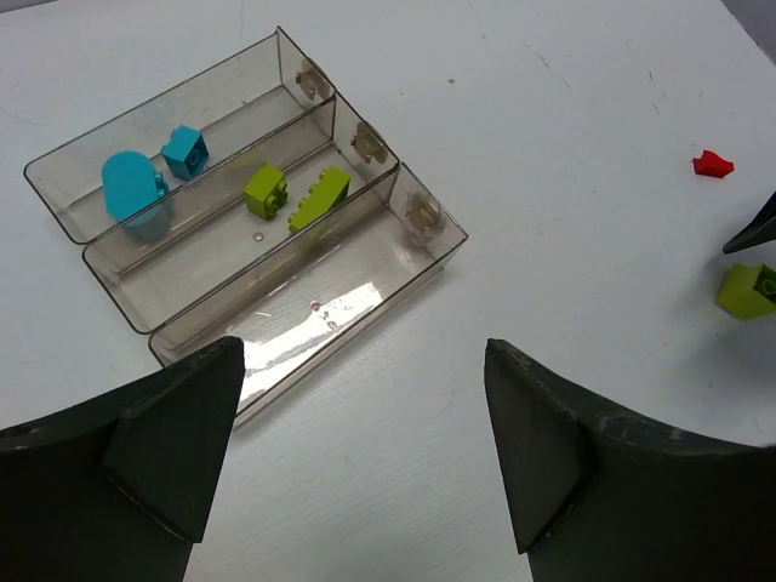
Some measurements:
When shrinking the frame from the left edge only, which survives the crop longest, the lime-green brick @ <747, 294> or the small lime lego @ <327, 193>?
Answer:
the lime-green brick
Relative to the lime-green brick @ <747, 294>, is the camera's pointing error a leftward one?
Answer:
yes
